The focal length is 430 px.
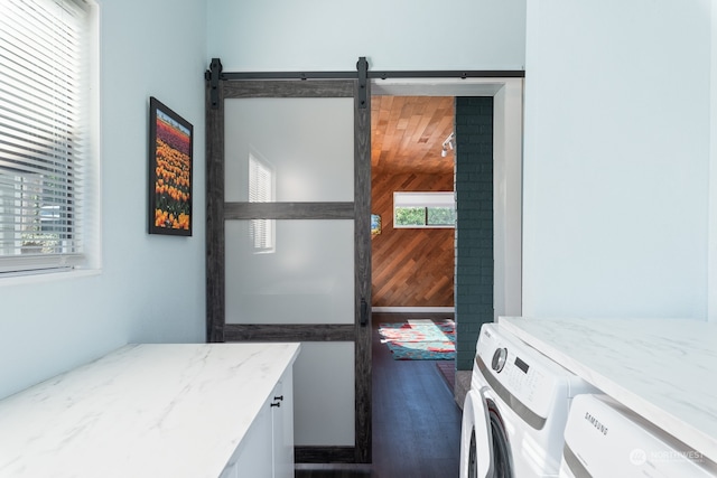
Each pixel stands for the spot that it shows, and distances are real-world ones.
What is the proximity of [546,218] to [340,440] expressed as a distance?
1768mm

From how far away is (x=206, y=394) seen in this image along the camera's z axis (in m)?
1.16

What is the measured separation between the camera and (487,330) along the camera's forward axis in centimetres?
146

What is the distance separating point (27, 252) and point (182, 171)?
1002mm

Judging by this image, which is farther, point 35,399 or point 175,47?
point 175,47

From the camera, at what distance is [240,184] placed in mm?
2576

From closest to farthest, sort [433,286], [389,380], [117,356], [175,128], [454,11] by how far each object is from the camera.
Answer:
[117,356] → [175,128] → [454,11] → [389,380] → [433,286]

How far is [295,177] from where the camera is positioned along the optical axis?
2.57m

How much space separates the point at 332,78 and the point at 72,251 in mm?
1685

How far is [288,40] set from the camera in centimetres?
255

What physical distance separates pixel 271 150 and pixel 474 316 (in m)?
2.31

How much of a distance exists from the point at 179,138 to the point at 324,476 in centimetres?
199

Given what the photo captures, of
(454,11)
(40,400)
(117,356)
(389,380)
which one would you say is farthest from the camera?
(389,380)

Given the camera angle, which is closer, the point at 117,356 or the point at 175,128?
the point at 117,356

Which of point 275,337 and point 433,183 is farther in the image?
point 433,183

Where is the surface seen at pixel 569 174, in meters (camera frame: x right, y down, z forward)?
(0.78, -0.24, 1.61)

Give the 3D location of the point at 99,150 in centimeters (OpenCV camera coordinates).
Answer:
(-89, -30, 149)

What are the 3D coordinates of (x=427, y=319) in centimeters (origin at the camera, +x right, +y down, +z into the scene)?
(116, 135, 725)

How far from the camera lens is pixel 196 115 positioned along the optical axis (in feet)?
7.96

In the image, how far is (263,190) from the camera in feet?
8.46

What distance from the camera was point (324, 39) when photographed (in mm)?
2549

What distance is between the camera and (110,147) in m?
1.58

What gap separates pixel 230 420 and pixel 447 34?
239cm
